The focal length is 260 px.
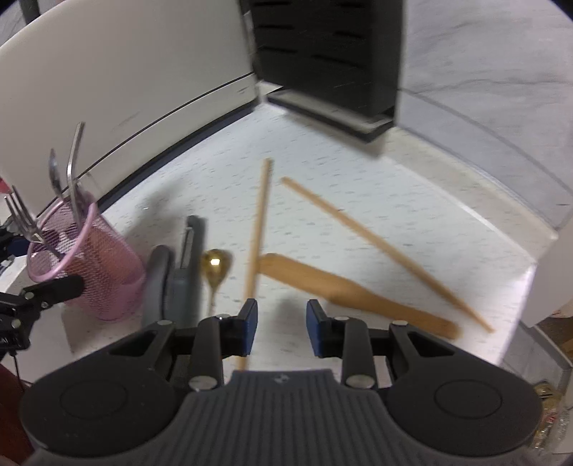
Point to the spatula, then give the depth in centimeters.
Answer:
(358, 294), 19.9 centimeters

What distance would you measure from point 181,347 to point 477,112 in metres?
0.269

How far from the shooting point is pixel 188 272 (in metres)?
0.214

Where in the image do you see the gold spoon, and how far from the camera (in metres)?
(215, 265), 0.217 metres

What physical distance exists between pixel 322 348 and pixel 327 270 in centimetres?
12.8

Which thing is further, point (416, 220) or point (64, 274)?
point (416, 220)

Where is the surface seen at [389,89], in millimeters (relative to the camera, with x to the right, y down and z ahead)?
(101, -143, 208)

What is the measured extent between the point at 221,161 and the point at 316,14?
207 millimetres

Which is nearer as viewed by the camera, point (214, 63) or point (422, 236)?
point (422, 236)

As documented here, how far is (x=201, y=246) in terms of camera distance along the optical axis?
0.236 metres

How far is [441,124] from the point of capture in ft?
0.685

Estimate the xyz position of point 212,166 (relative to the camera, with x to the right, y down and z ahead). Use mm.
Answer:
(-85, -92, 315)

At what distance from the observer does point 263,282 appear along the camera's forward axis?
21.7 centimetres

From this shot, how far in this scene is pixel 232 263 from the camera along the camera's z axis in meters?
0.232

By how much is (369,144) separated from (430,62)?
12.8 centimetres

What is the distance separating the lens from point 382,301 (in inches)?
7.60

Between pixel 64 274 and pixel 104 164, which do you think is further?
pixel 104 164

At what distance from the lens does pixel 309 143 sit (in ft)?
1.035

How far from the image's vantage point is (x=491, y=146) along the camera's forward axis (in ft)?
0.583

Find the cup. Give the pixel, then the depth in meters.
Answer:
[97, 265], 0.172 meters
